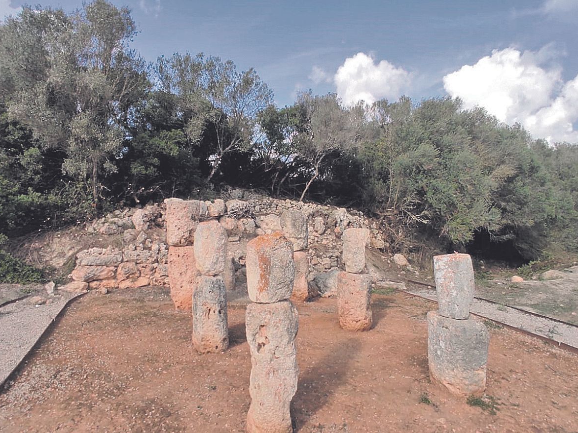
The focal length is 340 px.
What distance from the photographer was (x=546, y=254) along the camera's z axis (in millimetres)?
17251

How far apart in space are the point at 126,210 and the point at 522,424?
12.3m

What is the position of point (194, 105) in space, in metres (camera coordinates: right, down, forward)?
(-3.98, -4.70, 14.09)

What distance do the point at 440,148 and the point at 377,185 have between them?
3194 mm

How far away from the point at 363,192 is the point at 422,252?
13.8 feet

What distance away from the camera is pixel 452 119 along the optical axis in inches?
652

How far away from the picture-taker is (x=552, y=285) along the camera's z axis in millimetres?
11680

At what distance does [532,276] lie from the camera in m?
13.9

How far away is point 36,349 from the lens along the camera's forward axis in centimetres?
590

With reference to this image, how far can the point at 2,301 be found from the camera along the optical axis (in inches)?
328

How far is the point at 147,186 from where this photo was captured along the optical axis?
13363mm

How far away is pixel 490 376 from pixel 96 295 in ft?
31.0

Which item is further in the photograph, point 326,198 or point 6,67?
point 326,198

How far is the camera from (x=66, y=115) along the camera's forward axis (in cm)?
1110

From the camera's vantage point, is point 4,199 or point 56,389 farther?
point 4,199

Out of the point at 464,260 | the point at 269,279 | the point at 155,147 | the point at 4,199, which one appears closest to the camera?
the point at 269,279

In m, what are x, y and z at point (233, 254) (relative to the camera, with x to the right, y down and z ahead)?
(-1.95, 1.33, 11.77)

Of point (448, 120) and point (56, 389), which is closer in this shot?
point (56, 389)

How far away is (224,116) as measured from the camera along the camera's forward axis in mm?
15511

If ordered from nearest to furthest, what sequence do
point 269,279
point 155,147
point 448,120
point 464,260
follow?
point 269,279
point 464,260
point 155,147
point 448,120

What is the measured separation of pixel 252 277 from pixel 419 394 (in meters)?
2.88

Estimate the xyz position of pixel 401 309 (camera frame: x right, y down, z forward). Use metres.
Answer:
(2.90, 2.41, 8.72)

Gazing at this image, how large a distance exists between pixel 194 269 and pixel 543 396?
6729mm
